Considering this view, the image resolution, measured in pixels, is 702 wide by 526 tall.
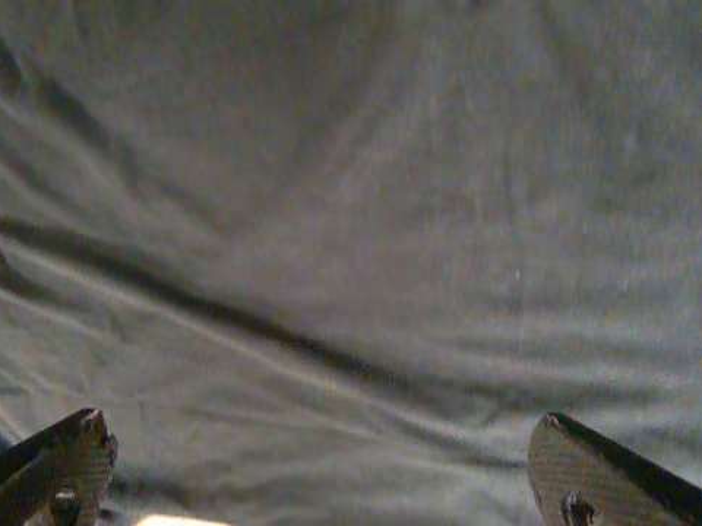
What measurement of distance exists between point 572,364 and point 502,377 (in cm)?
3.1

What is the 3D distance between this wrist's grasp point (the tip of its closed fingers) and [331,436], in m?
0.18

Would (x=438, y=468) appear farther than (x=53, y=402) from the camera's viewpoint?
No

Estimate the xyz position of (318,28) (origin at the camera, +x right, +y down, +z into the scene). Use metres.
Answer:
(-0.015, -0.109, 0.218)

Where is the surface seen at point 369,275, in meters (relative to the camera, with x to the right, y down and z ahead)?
(0.009, 0.006, 0.237)

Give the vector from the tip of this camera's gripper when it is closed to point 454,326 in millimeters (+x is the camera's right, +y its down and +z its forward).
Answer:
(55, -4, 135)

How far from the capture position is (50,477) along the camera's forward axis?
0.234ft

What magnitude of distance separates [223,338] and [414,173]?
145 mm

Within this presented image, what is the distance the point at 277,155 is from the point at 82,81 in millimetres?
134

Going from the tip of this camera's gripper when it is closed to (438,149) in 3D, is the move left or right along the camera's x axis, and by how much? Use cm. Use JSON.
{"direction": "right", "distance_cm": 4.5}

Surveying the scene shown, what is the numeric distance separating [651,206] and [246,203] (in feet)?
0.60

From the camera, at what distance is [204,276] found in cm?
26.8

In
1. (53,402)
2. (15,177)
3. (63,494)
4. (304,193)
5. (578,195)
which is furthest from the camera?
(53,402)

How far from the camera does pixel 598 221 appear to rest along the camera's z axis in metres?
0.20

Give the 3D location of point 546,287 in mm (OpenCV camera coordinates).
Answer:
(85, 11, 213)

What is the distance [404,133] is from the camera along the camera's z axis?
0.703 feet

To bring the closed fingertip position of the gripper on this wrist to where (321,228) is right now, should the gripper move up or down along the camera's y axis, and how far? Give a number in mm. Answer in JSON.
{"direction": "up", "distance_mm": 52}

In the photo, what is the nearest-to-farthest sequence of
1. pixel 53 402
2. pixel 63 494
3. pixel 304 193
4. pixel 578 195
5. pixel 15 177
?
1. pixel 63 494
2. pixel 578 195
3. pixel 304 193
4. pixel 15 177
5. pixel 53 402

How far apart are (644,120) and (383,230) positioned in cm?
11.2

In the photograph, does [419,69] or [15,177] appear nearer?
[419,69]

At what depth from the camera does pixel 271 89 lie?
230mm

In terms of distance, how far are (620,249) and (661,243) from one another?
0.048 ft

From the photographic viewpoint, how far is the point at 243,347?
271 millimetres

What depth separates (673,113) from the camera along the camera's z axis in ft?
0.61

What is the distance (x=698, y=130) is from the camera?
0.18 m

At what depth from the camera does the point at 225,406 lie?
28.6 cm

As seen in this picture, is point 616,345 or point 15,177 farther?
point 15,177
